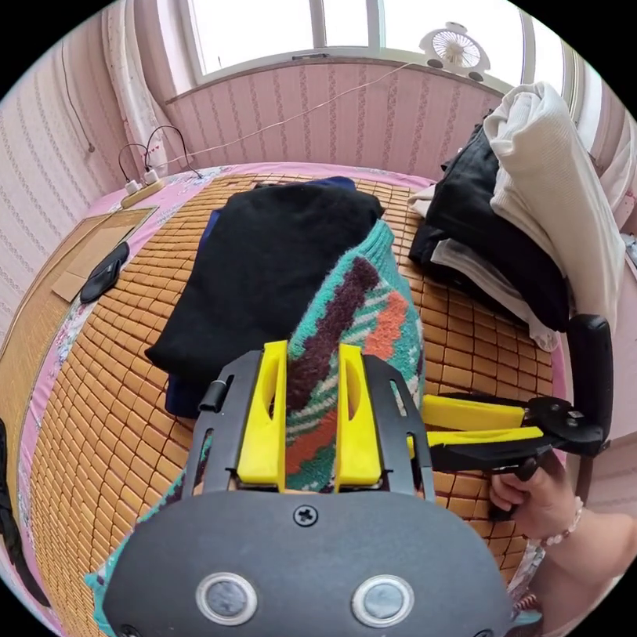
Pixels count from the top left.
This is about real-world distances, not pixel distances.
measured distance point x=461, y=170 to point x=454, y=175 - 1.0 centimetres
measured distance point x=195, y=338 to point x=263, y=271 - 7.1 centimetres
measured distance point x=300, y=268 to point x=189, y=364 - 10.7 centimetres
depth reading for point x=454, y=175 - 16.3 centimetres
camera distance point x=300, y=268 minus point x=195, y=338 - 2.5 centimetres
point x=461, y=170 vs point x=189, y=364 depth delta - 2.6 centimetres
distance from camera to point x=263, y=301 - 15.5 centimetres
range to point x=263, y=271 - 16.7 centimetres
